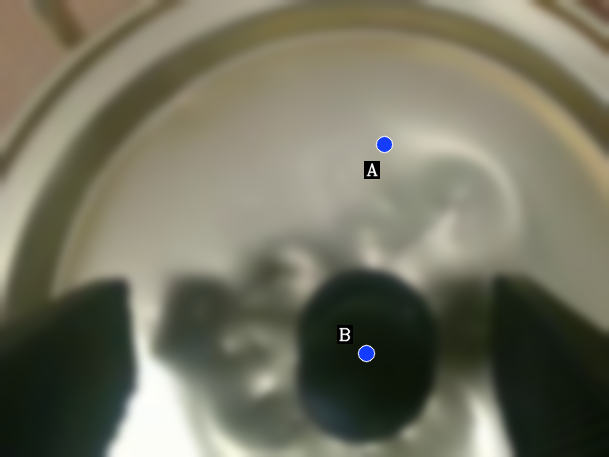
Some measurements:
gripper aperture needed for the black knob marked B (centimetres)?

2 centimeters

